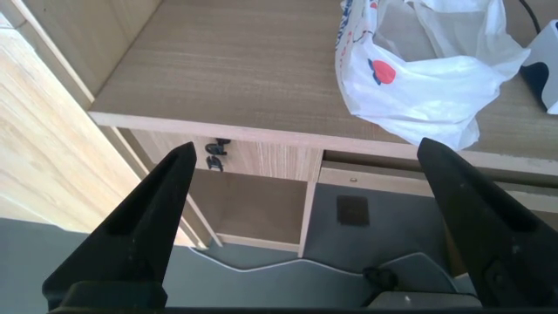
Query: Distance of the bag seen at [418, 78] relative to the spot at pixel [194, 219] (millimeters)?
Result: 731
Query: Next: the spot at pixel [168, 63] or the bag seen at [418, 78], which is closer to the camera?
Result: bag seen at [418, 78]
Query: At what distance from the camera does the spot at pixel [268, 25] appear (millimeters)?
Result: 510
